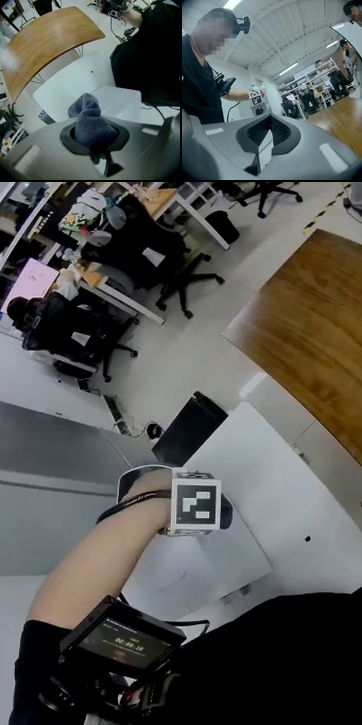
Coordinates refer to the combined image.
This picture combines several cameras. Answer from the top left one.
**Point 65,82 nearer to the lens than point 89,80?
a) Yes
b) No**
a

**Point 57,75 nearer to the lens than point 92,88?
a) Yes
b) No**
a

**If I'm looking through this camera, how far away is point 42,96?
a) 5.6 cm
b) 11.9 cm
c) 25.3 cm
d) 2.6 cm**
c

